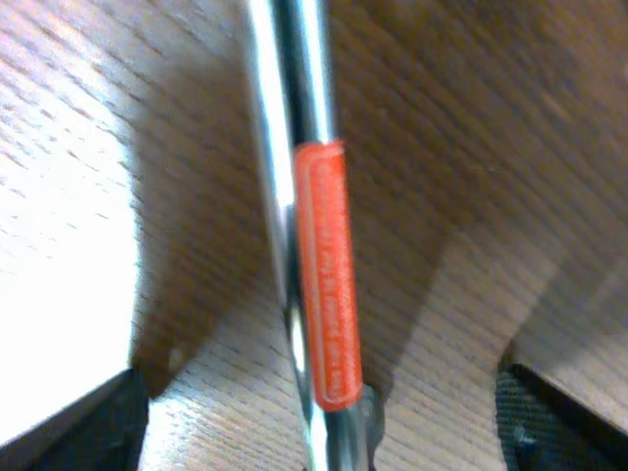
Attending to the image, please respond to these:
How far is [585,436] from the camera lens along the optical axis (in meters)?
0.061

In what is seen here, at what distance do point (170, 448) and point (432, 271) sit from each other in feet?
0.278

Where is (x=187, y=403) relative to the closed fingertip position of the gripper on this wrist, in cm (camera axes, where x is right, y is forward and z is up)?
(-3.5, 1.0, -0.7)

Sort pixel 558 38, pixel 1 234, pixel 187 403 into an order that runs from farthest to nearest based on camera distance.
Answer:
pixel 187 403 → pixel 1 234 → pixel 558 38

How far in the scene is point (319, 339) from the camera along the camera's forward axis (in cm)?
5.0

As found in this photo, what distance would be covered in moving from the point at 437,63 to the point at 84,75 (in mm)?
55

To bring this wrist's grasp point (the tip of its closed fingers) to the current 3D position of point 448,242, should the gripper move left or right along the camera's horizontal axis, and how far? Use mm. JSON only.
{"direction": "right", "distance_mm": 21}

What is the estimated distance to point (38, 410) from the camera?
0.357ft

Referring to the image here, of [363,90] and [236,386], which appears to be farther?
[236,386]

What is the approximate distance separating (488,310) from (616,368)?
3.7 cm

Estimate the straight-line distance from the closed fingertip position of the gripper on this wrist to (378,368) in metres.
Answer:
0.012

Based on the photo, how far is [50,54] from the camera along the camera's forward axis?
6.7 cm

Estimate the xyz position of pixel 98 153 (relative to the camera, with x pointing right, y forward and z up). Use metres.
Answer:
(-0.037, 0.074, 0.014)

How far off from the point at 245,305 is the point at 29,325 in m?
0.048

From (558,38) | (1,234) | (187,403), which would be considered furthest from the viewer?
(187,403)

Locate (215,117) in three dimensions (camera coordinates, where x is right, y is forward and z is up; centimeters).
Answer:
(-1.6, 7.0, 1.9)

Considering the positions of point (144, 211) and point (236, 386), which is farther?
point (236, 386)

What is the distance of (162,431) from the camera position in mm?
110

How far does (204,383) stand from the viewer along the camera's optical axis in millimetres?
101

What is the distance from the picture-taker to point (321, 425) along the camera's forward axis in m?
0.056

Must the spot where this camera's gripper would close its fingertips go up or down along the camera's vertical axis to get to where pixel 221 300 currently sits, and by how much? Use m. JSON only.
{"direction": "up", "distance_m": 0.020}

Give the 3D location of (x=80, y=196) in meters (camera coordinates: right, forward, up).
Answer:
(-0.042, 0.079, 0.007)

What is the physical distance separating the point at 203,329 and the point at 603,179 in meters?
0.083

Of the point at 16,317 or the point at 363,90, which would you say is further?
the point at 16,317

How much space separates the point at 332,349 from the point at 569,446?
44mm

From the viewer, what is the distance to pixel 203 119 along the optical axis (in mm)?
70

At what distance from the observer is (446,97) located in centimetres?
6.6
